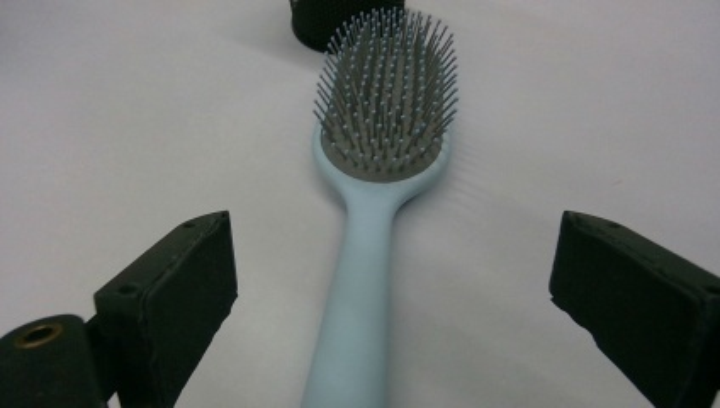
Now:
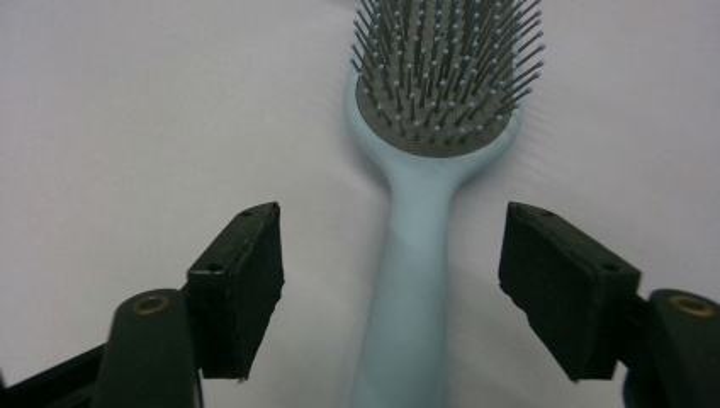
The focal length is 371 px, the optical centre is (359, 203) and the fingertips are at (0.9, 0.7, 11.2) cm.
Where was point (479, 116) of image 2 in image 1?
[414, 149]
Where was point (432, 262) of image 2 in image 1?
[378, 266]
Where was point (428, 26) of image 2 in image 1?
[370, 85]
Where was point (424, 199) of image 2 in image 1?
[373, 216]
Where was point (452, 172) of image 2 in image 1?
[394, 193]
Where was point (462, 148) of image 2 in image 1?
[402, 175]
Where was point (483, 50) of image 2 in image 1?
[411, 101]
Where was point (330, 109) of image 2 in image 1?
[302, 150]
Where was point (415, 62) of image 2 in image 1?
[362, 112]
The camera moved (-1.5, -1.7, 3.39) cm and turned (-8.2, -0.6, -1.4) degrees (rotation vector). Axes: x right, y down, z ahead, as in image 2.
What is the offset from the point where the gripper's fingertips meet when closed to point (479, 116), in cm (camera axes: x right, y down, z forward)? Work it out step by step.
Match in image 1: (414, 149)
Lens distortion: small
Without the rotation = (414, 149) rotated by (8.2, 0.6, 1.4) degrees = (422, 95)
Shift in x = 422 - 479 = -57 px
Pixels from centre = 422 - 359 = 63 px
Depth = (focal length · move right - pixels from centre · move ahead) / shift = (371 · (-1.5) - 63 · 3.39) / (-57) = (-556.5 - 213.57) / (-57) = -770.07 / (-57) = 13.5 cm
Right of the camera = (x - centre x) · depth / focal length = (479 - 359) · 13.5 / 371 = 4.4 cm
Down from the camera = (y - centre y) · depth / focal length = (116 - 203) · 13.5 / 371 = -3.2 cm
From the fingertips = (right, down, depth) - fingertips = (4.4, -3.2, 13.5) - (0.9, 0.7, 11.2) = (3.5, -3.9, 2.3) cm
Between the fingers? no
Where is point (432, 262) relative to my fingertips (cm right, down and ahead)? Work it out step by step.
Match in image 1: (378, 266)
Lens distortion: small
Without the rotation = (378, 266) rotated by (8.2, 0.6, 1.4) degrees = (381, 213)
Shift in x = 381 - 432 = -51 px
Pixels from centre = 381 - 359 = 22 px
Depth = (focal length · move right - pixels from centre · move ahead) / shift = (371 · (-1.5) - 22 · 3.39) / (-51) = (-556.5 - 74.58) / (-51) = -631.08 / (-51) = 12.4 cm
Right of the camera = (x - centre x) · depth / focal length = (432 - 359) · 12.4 / 371 = 2.4 cm
Down from the camera = (y - centre y) · depth / focal length = (262 - 203) · 12.4 / 371 = 2.0 cm
From the fingertips = (right, down, depth) - fingertips = (2.4, 2.0, 12.4) - (0.9, 0.7, 11.2) = (1.5, 1.3, 1.2) cm
Between the fingers? maybe
